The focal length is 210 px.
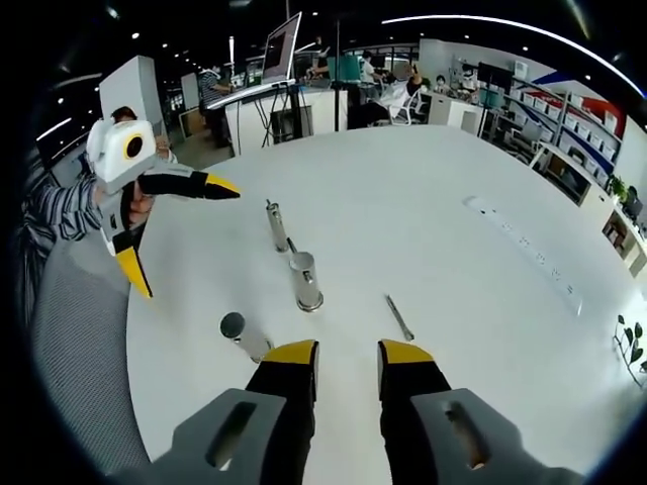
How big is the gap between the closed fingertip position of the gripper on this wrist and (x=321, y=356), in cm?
5.8

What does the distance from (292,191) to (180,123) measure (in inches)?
190.72

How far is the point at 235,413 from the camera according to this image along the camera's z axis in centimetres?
4.7

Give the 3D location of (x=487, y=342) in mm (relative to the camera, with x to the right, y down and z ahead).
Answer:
(156, 97, 165)

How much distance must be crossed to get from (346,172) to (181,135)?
489.6 cm

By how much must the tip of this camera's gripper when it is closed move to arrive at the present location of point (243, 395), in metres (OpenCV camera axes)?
(-0.037, -0.010, -0.069)

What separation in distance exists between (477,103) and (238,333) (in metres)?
4.268

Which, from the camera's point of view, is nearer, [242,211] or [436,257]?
[436,257]

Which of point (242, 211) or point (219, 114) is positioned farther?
point (219, 114)

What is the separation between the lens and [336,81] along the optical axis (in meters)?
1.337

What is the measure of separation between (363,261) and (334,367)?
123 mm

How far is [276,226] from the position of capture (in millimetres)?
225

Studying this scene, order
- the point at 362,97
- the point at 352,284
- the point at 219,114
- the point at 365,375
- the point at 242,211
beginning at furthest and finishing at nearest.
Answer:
the point at 219,114, the point at 362,97, the point at 242,211, the point at 352,284, the point at 365,375

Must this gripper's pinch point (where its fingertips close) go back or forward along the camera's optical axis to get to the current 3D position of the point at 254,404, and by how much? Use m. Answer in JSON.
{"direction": "back", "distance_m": 0.072}

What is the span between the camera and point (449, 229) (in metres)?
0.281

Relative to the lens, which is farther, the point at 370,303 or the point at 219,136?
the point at 219,136

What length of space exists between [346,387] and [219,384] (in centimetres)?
11.4

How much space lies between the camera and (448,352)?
0.165 metres

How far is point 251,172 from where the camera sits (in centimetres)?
41.8

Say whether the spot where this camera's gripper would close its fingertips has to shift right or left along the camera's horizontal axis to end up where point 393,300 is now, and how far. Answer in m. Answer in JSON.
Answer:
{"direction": "right", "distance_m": 0.054}

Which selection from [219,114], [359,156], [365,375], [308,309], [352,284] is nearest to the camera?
[365,375]

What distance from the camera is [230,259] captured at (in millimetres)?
249

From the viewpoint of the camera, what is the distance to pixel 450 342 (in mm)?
172

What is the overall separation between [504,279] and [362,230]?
0.681 feet

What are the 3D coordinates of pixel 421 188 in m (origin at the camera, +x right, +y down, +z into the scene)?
(0.154, -0.108, 0.359)

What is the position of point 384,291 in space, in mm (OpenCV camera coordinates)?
(50, 45, 216)

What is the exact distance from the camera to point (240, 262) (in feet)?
0.806
